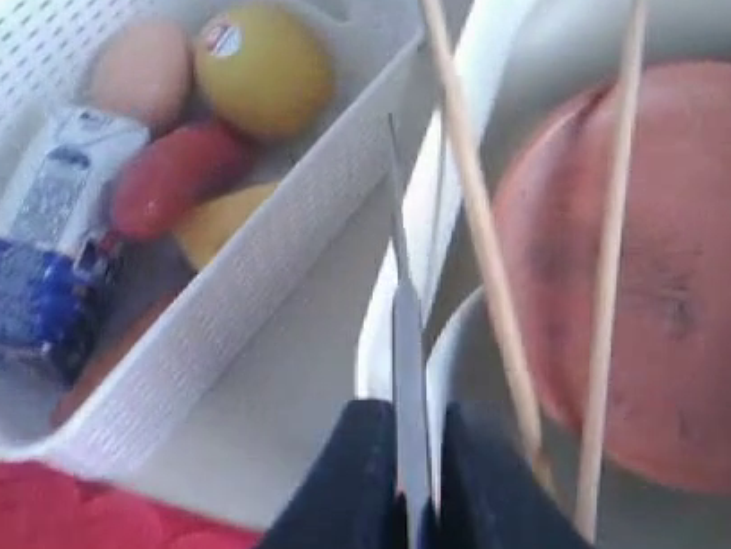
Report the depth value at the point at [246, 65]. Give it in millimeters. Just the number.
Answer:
368
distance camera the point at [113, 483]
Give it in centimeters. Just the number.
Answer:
34.1
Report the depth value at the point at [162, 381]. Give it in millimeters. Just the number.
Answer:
310
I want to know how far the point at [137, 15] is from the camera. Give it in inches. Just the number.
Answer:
15.9
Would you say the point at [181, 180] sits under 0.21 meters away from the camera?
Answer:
no
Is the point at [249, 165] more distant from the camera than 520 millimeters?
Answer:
no
